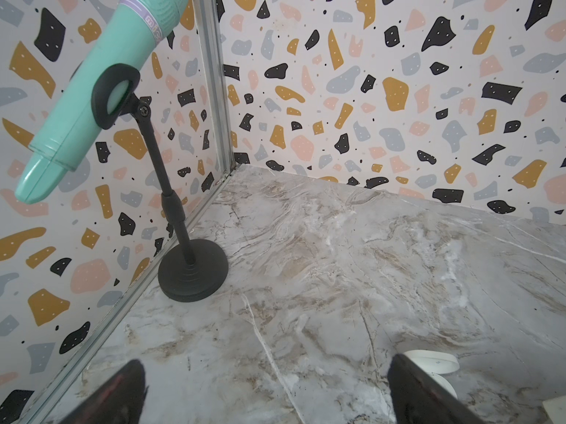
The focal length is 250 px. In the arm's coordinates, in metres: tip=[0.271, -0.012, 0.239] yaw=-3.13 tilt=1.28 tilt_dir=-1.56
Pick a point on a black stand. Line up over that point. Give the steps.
Black stand: pixel (193, 272)
Going straight down, the gripper lands: below the picture
Error right in the picture ≈ -0.116 m
Error up in the picture ≈ 0.208 m
Picture right, in the arm's axes = (cos(yaw), sin(yaw)) = (cos(-3.13), sin(-3.13)) = (-1.000, -0.012)
Picture up, in the arm's axes = (-sin(yaw), cos(yaw)) = (0.012, -1.000)
Move = error right · picture right + error up · picture up = -0.116 · (-1.000, -0.012) + 0.208 · (0.012, -1.000) = (0.118, -0.207) m
New position = tip + move = (0.271, -0.012) + (0.118, -0.207) = (0.389, -0.219) m
Length of the move = √(0.118² + (-0.207)²) = 0.238 m
Already lined up (within 0.02 m)? 0.238 ≥ 0.02, so no
